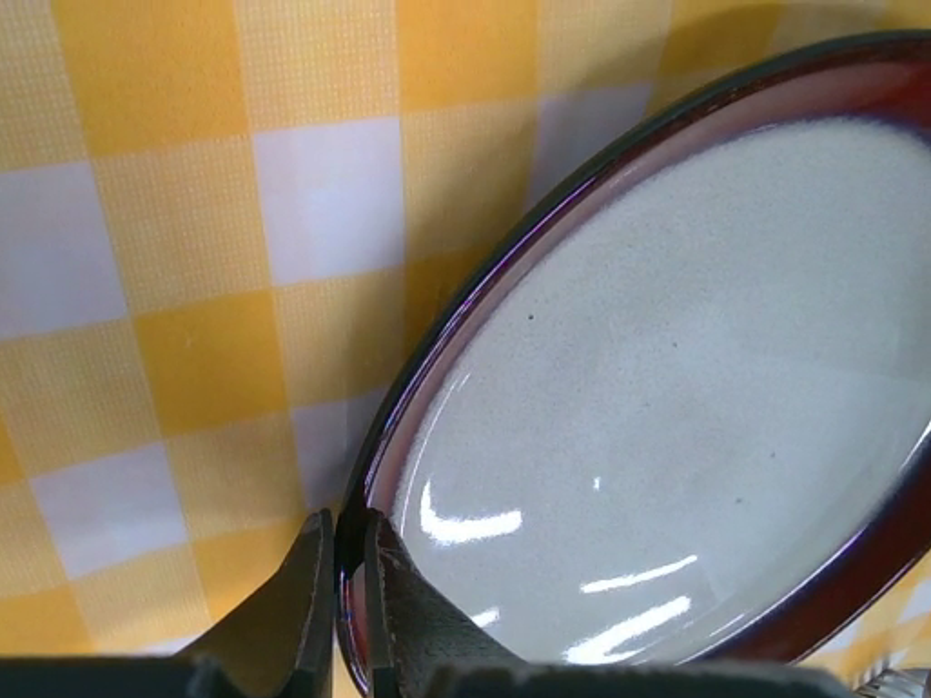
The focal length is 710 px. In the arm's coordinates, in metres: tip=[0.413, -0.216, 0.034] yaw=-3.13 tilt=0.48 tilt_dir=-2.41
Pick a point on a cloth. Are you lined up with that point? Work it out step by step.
Cloth: pixel (115, 254)
Spot straight below the gripper: (337, 502)
Offset right in the picture: about -0.036 m
Offset up in the picture: about 0.059 m
Picture right, in the arm's axes = (cos(yaw), sin(yaw)) = (cos(-3.13), sin(-3.13)) = (-1.000, -0.012)
Picture up, in the arm's axes = (-sin(yaw), cos(yaw)) = (0.012, -1.000)
Move = offset right * picture right + offset up * picture up = -0.036 * (-1.000, -0.012) + 0.059 * (0.012, -1.000) = (0.037, -0.059) m
New position = tip + move = (0.413, -0.216) + (0.037, -0.059) = (0.450, -0.275) m
Distance to move = sqrt(0.037^2 + (-0.059)^2) = 0.070 m
Lined up (within 0.02 m)? 0.070 >= 0.02, so no
